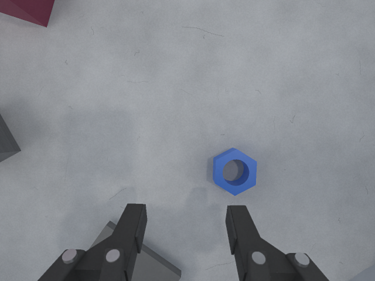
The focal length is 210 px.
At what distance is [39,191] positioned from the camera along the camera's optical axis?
149 millimetres

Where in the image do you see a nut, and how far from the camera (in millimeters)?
(243, 179), 138 millimeters

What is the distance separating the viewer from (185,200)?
148mm

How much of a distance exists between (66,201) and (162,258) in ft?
0.256

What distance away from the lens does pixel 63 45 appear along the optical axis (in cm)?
14.4

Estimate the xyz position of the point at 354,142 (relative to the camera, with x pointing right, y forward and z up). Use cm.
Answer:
(11.4, 14.6, -0.1)

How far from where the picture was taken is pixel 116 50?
14.4cm

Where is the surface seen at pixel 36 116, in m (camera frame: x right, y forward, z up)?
(-0.104, 0.146, 0.016)

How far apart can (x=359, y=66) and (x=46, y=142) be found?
219 millimetres

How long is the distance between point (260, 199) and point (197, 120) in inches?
2.75

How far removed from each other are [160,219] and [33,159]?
97 mm

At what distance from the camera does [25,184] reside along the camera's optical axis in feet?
0.487

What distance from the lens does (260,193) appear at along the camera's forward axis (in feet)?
0.484

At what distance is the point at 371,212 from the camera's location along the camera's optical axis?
0.484ft

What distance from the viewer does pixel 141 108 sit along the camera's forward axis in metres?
0.146
